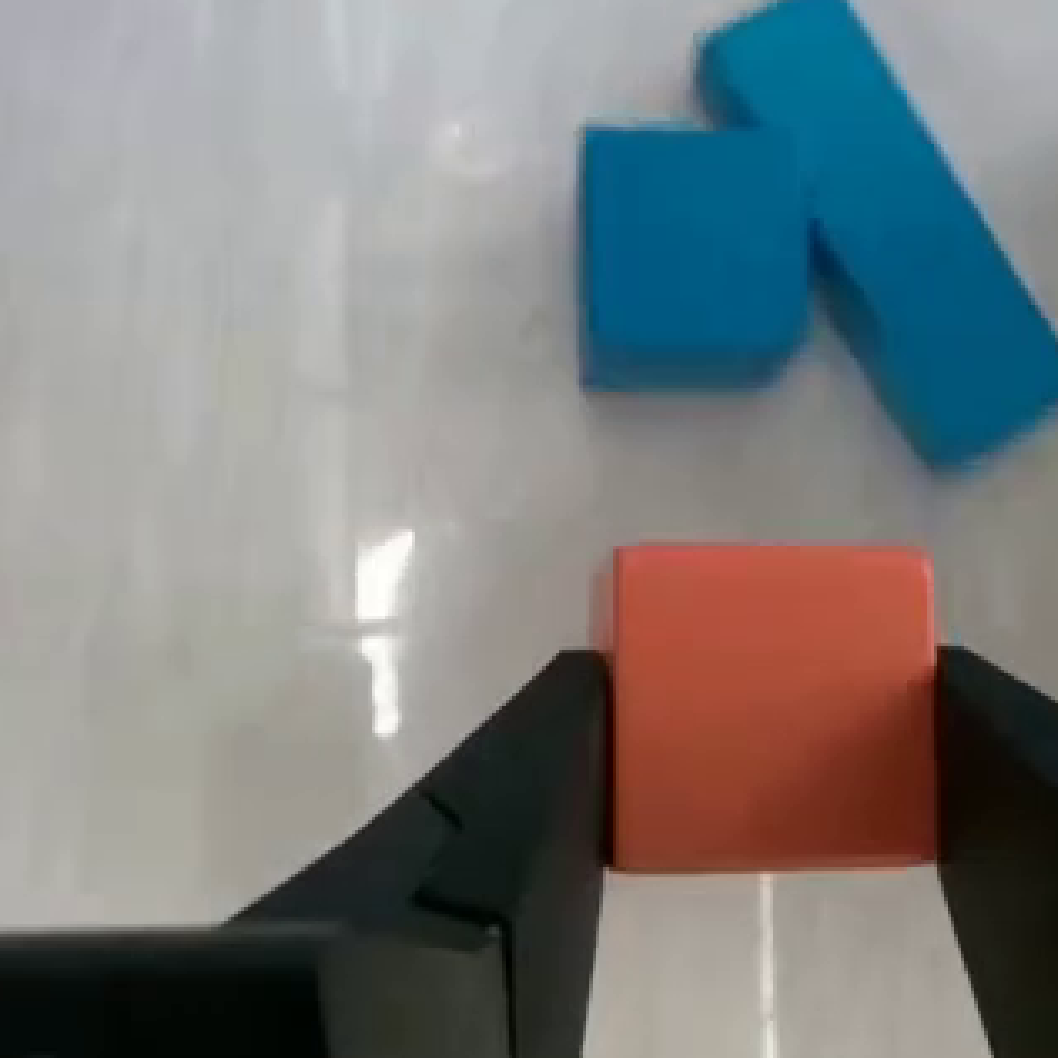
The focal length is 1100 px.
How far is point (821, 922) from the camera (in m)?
0.164
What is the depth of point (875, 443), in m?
0.173
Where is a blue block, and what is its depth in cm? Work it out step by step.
Pixel: (942, 326)
Endpoints: (750, 19), (1012, 436)
Apparent size = √((1012 - 750)² + (436 - 19)²) = 492 px
Actual size ≈ 7.2 cm
Depth = focal length × actual size / apparent size = 1100 × 7.2 / 492 = 16.1 cm
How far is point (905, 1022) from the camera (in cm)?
16.4
